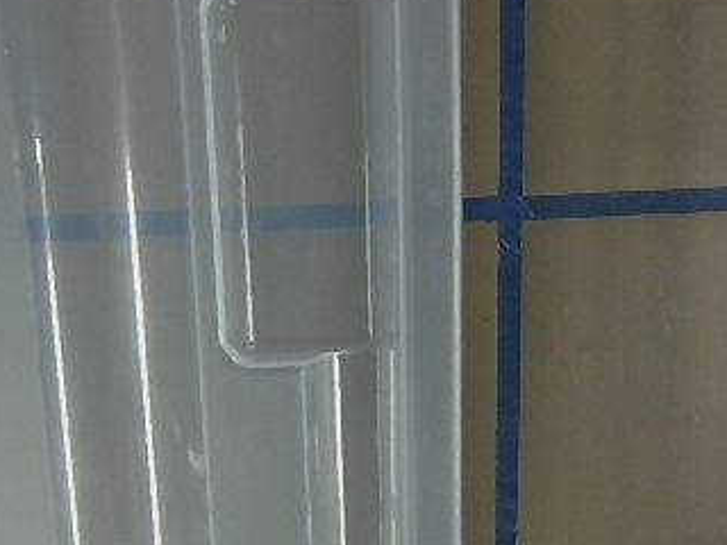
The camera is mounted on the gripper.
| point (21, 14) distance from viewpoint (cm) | 40 |
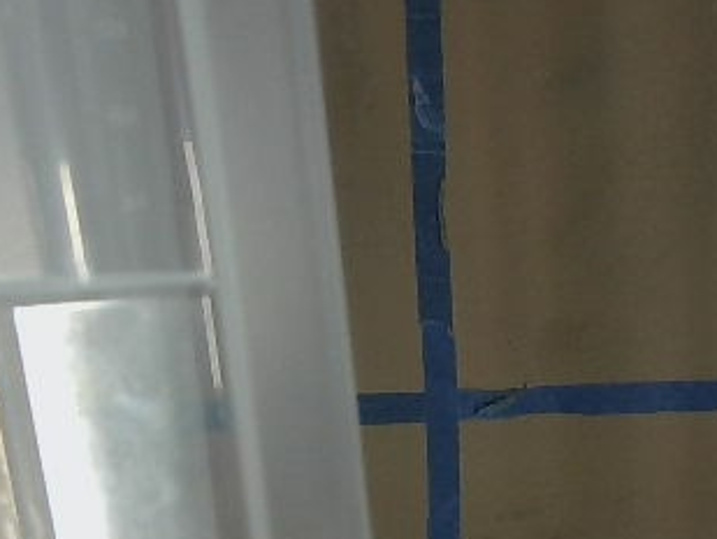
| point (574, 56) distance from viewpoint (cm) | 30 |
